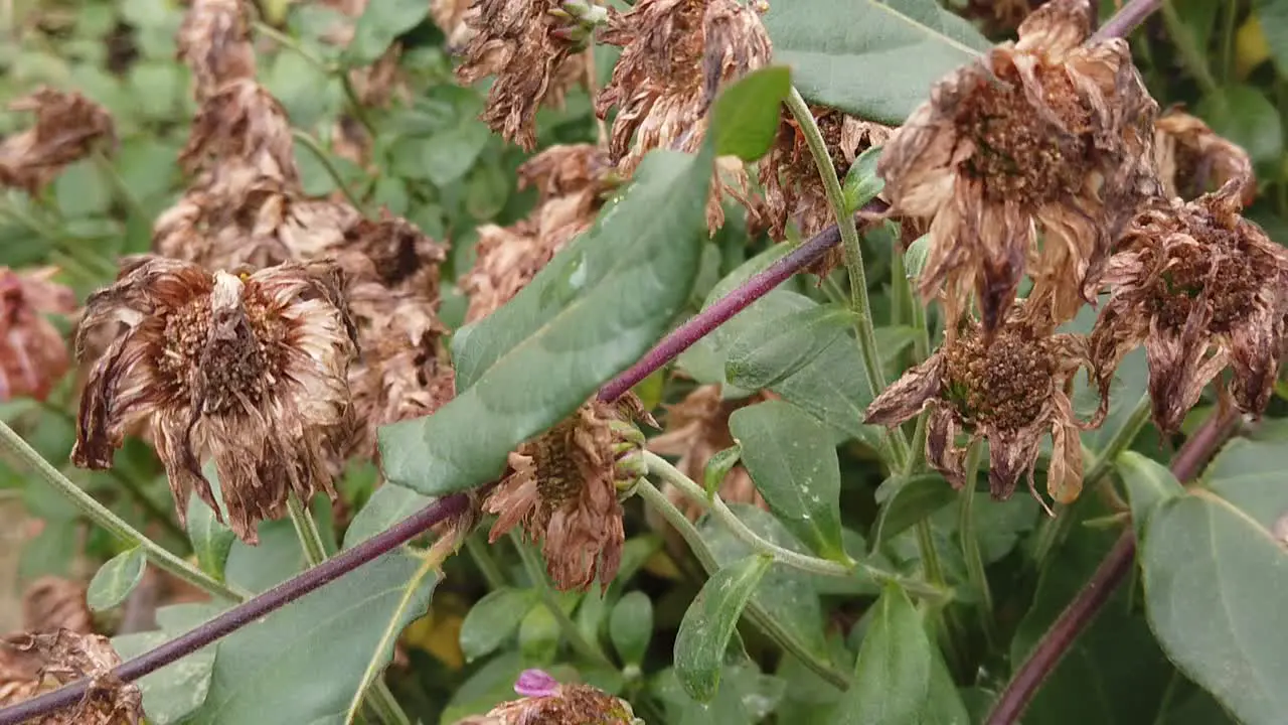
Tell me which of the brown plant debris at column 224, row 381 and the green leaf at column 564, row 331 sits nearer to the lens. the green leaf
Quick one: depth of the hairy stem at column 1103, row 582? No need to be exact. 11 inches
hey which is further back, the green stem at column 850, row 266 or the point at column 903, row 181 the green stem at column 850, row 266
